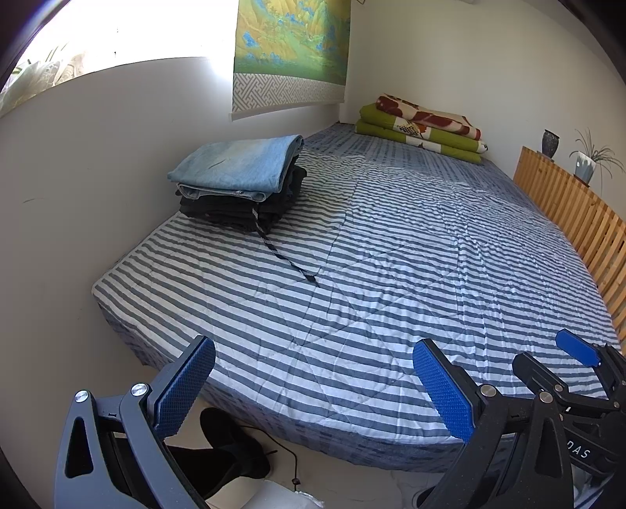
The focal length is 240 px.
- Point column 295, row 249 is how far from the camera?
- around 56.5 centimeters
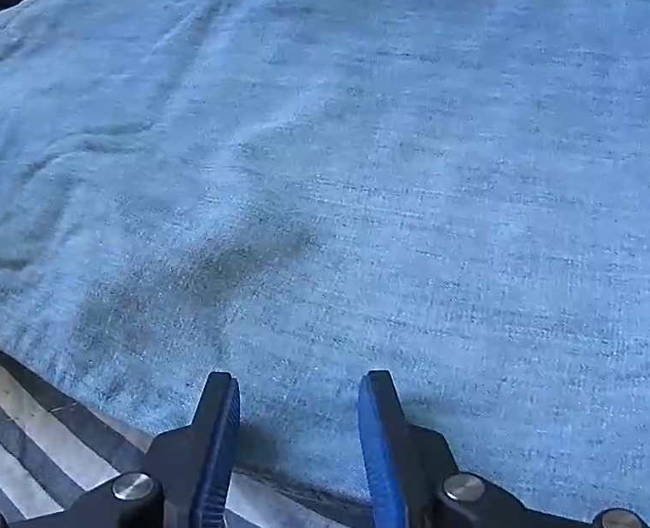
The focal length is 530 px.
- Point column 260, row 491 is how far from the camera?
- around 13.3 centimeters
